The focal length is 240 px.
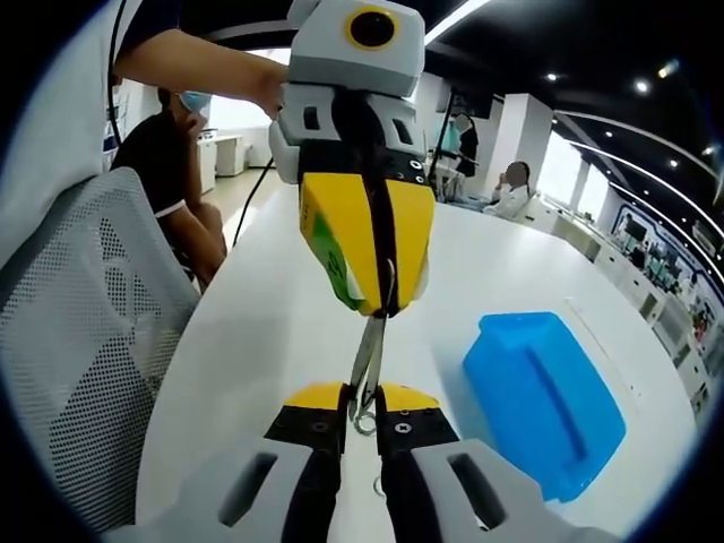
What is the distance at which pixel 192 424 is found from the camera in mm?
106

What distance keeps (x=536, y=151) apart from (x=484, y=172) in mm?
1159

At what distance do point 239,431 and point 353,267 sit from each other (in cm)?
13.7

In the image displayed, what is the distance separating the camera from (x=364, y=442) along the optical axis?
0.425 feet

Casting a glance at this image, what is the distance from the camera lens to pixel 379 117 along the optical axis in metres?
0.10

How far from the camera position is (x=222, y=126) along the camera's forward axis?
3159mm

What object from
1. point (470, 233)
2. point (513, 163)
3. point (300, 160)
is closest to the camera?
point (300, 160)

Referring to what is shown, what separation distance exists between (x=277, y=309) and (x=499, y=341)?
194 mm

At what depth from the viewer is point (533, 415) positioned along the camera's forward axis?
149mm

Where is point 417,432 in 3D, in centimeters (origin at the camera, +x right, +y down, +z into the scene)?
(1.8, 5.3, 6.8)

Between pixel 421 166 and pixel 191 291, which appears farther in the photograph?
pixel 191 291

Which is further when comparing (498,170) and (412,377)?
(498,170)

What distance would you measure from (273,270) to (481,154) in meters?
4.64

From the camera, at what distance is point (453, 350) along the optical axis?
0.697 ft

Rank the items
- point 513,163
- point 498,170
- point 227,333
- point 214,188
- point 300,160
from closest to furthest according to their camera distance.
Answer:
point 300,160 → point 227,333 → point 513,163 → point 214,188 → point 498,170

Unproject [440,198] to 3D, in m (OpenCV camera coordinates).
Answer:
(0.740, -0.760, 2.147)

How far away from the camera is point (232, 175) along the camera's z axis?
330.7cm

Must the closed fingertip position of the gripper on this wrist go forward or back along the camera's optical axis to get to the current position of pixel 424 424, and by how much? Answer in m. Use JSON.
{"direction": "back", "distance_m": 0.053}

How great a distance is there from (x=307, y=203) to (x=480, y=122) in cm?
479.8

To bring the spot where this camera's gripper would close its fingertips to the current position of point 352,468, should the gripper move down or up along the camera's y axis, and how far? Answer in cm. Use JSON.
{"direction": "down", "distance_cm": 5.7}

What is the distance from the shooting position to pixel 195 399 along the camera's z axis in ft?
0.40

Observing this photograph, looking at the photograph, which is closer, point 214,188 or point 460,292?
point 460,292

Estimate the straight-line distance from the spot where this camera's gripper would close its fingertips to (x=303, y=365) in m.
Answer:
0.07

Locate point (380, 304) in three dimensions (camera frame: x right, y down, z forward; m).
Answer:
(0.005, 0.008, 0.070)

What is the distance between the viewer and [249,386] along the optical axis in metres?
0.15

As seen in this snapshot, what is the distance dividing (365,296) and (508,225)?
0.80m

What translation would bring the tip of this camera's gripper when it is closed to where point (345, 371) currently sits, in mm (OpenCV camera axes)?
(-18, 12, 50)
